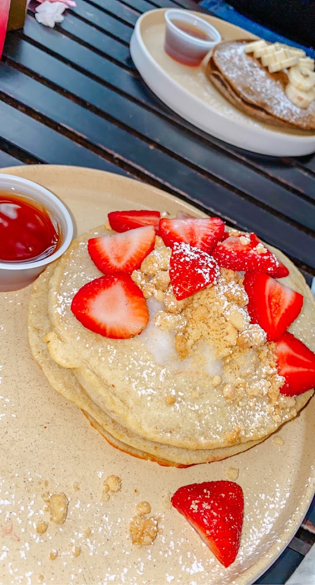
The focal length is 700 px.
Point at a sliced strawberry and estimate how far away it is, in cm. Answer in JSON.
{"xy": [214, 515], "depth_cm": 33.8}
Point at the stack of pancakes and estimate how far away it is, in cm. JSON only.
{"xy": [143, 380], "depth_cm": 35.0}
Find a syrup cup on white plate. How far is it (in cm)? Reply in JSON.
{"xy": [187, 40], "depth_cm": 54.9}
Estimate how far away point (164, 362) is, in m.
0.357
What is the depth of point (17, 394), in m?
0.352
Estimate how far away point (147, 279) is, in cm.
37.2
